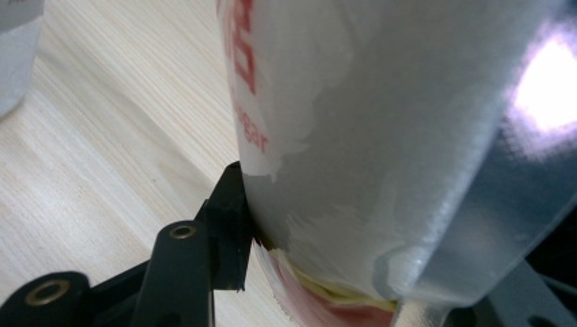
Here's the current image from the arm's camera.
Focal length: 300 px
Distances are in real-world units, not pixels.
**What's the spatial distance between pixel (109, 94) and pixel (34, 90)? Tell me briefly.**
Just about 1.9in.

**which one closer to camera, pixel (199, 176) or pixel (217, 66)? Tell me briefly.**
Pixel (199, 176), it seems.

**Which one is deeper in the image, pixel (34, 90) or pixel (154, 66)? Answer in a sentence.**
Pixel (154, 66) is the more distant one.

**I'm wondering how far pixel (154, 66) is from pixel (217, 66). Tell me briefly.**
Close to 3.9in.

**Find the depth of pixel (109, 94). Tell me briefly.**
9.5in or so.

